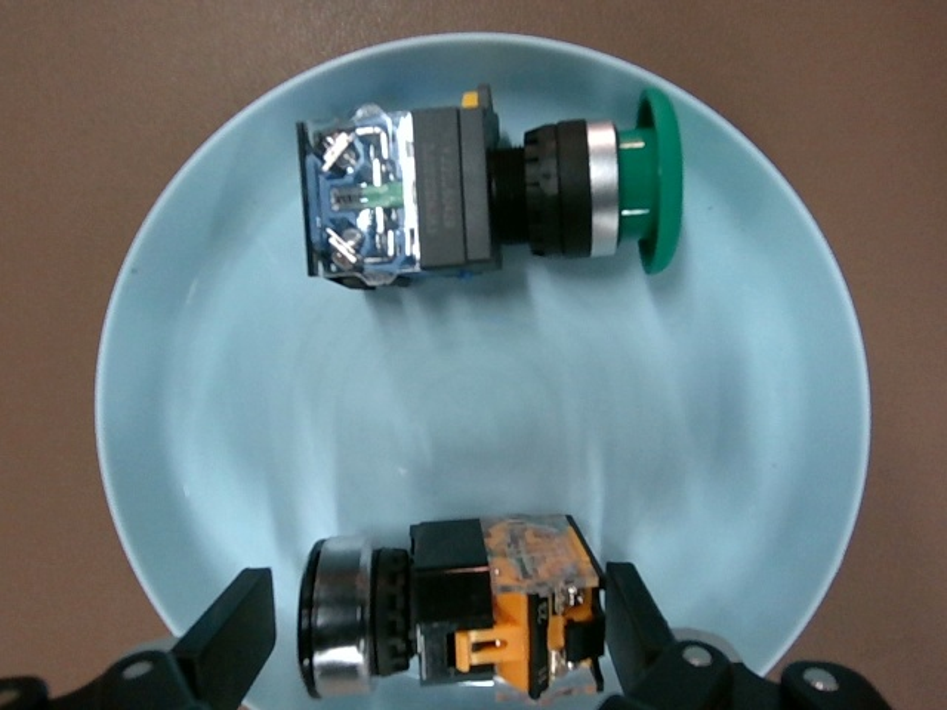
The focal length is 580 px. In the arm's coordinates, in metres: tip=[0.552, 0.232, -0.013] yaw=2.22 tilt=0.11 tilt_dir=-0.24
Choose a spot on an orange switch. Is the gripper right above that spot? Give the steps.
Orange switch: at (489, 607)
Spot straight below the gripper: (442, 578)
Error right in the image ≈ 0.017 m
Error up in the image ≈ 0.014 m, ignoring height (the point only appears below the landing spot because of the viewpoint)
Image right, in the arm's axes = (cos(yaw), sin(yaw)) = (cos(2.22), sin(2.22)) = (-0.605, 0.797)
Image up, in the arm's axes = (-sin(yaw), cos(yaw)) = (-0.797, -0.605)
Move = error right × image right + error up × image up = 0.017 × (-0.605, 0.797) + 0.014 × (-0.797, -0.605) = (-0.021, 0.005) m
Goal = tip + move = (0.552, 0.232) + (-0.021, 0.005) = (0.531, 0.237) m
Length of the move = √((-0.021)² + 0.005²) = 0.022 m
Lined up (within 0.02 m)? 0.022 ≥ 0.02, so no
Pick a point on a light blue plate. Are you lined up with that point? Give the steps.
Light blue plate: at (222, 414)
Spot straight below the gripper: (442, 578)
Error right in the image ≈ -0.060 m
Error up in the image ≈ 0.049 m
Image right, in the arm's axes = (cos(yaw), sin(yaw)) = (cos(2.22), sin(2.22)) = (-0.605, 0.797)
Image up, in the arm's axes = (-sin(yaw), cos(yaw)) = (-0.797, -0.605)
Move = error right × image right + error up × image up = -0.060 × (-0.605, 0.797) + 0.049 × (-0.797, -0.605) = (-0.003, -0.077) m
Goal = tip + move = (0.552, 0.232) + (-0.003, -0.077) = (0.549, 0.155) m
Length of the move = √((-0.003)² + (-0.077)²) = 0.077 m
Lined up (within 0.02 m)? 0.077 ≥ 0.02, so no
